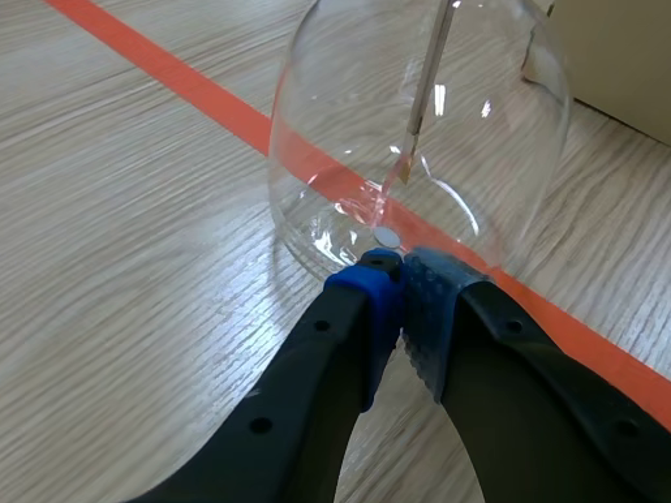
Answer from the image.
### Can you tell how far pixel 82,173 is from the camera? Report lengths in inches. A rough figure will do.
8 inches

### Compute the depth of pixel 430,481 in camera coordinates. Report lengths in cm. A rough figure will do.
14 centimetres

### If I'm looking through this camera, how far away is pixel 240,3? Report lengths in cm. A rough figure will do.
32 centimetres

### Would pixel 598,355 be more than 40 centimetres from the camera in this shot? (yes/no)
no

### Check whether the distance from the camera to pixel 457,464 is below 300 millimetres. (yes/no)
yes

